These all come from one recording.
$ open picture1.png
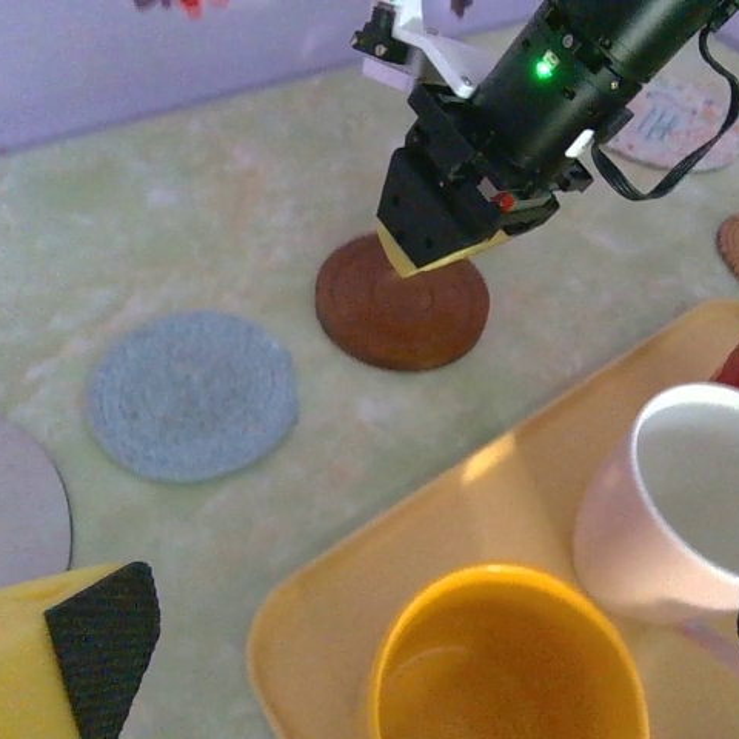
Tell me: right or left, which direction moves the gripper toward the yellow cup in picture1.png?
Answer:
right
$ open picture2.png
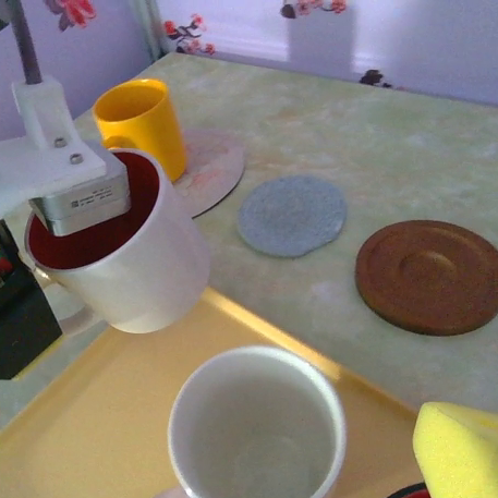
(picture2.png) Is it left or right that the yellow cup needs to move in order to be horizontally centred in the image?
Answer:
right
